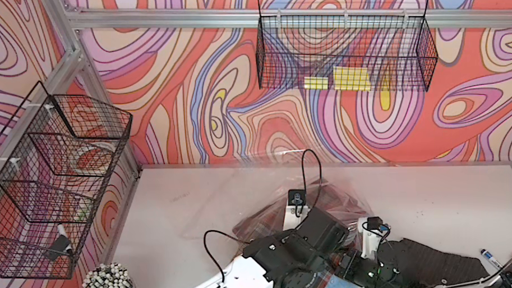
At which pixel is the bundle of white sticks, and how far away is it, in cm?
(105, 283), 77.3 cm
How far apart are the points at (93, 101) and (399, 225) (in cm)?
76.4
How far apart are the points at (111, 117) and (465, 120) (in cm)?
90.9
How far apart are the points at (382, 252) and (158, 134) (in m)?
0.776
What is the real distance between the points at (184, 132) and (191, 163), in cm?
12.2
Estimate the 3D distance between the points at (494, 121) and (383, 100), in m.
0.336
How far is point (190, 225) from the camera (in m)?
1.091
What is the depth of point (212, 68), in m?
1.035
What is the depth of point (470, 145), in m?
1.233
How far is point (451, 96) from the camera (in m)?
1.106
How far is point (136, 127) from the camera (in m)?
1.150
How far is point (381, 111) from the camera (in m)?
1.138
